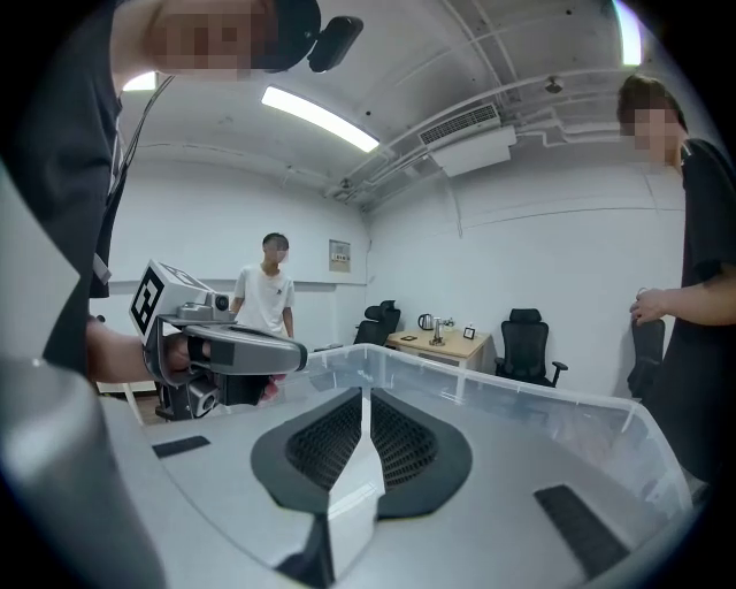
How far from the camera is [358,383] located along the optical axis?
478mm

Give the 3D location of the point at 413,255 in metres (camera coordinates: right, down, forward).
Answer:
(0.742, -0.671, 2.684)

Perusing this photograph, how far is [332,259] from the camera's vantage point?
2878 millimetres

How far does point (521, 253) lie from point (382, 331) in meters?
1.86

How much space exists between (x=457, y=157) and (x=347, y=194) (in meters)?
1.80

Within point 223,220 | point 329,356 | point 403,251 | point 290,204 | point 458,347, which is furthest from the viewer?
point 403,251

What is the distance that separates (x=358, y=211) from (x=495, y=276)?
2.64 m

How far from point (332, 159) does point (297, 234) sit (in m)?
1.25

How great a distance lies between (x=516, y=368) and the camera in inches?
54.17

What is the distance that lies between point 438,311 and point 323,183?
266.8 cm

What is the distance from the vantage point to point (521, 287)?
63.27 inches

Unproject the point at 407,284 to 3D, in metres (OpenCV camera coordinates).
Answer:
(0.658, -0.214, 2.762)

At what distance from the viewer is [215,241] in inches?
67.07

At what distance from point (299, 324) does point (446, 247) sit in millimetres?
2447

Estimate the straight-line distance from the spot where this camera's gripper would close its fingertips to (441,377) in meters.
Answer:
0.30

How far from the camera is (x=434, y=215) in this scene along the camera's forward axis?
240.3 centimetres

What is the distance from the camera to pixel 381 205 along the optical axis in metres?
3.15

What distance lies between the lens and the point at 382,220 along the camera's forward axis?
123.22 inches

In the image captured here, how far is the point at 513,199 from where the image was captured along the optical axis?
1598 mm

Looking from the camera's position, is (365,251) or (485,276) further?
(365,251)

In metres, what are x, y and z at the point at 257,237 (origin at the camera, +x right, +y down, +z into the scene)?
(-1.477, -0.814, 2.051)

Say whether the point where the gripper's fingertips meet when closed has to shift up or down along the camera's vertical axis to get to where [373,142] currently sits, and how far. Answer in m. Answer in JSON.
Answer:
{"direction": "up", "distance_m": 1.687}

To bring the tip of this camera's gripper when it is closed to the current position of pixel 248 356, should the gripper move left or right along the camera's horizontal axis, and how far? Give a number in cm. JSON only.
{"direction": "left", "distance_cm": 8.9}

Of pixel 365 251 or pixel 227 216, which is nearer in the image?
pixel 227 216

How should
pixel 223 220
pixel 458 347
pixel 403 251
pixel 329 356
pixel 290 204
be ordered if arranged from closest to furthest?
pixel 329 356 → pixel 458 347 → pixel 223 220 → pixel 290 204 → pixel 403 251

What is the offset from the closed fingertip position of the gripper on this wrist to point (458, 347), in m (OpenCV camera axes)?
(0.825, 0.395, 1.320)
